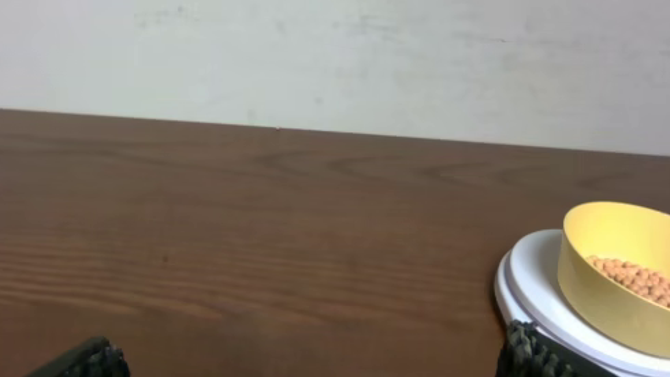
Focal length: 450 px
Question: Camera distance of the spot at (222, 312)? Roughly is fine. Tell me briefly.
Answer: Estimated at 312 mm.

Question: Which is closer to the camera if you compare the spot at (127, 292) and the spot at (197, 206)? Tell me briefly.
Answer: The spot at (127, 292), by the look of it.

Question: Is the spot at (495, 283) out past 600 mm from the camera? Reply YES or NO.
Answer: NO

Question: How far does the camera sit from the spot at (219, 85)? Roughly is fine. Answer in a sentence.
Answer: It's 579 mm away.

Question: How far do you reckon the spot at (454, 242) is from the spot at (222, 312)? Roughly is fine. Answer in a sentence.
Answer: That's roughly 225 mm.

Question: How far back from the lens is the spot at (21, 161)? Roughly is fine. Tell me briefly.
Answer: Around 462 mm.

